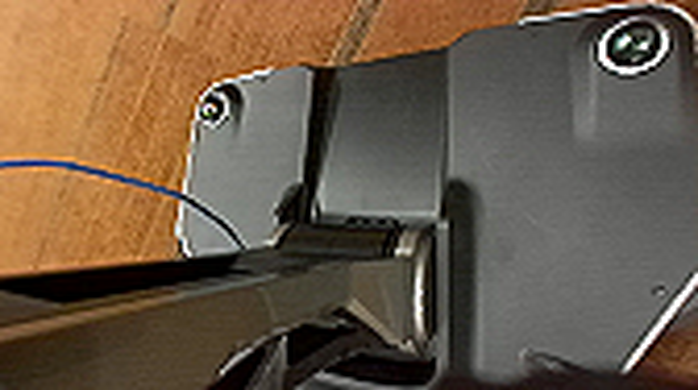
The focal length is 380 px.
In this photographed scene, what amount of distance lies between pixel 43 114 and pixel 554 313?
1526 millimetres

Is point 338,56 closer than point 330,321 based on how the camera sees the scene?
No

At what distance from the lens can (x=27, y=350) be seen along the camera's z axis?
0.105m

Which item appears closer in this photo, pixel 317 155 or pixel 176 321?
pixel 176 321

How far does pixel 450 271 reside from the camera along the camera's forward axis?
40.0 centimetres

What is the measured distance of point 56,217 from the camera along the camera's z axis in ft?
3.483

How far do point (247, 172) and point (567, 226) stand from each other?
0.416 meters

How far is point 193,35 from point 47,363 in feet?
3.554

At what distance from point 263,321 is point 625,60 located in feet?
1.352

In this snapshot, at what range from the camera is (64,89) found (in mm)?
1204

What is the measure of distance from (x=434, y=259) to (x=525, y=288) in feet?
0.327

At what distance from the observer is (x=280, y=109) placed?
549 millimetres

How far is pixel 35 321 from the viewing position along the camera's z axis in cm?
11.3

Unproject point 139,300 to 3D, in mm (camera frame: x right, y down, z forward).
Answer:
(-77, 39, 138)

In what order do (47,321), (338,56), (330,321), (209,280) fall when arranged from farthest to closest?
1. (338,56)
2. (330,321)
3. (209,280)
4. (47,321)

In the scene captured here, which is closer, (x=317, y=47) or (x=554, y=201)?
(x=554, y=201)

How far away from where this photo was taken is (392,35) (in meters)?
0.772

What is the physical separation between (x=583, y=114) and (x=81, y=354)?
440mm

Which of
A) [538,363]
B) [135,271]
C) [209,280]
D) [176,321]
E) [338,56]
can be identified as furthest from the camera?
[338,56]

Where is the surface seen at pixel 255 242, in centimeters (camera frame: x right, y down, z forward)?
(-13.1, 6.8, 52.8)

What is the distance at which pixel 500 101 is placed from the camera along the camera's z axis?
420mm

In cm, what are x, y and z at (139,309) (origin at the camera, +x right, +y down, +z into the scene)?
(-7.4, 4.1, 13.3)

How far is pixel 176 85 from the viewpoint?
104.1cm
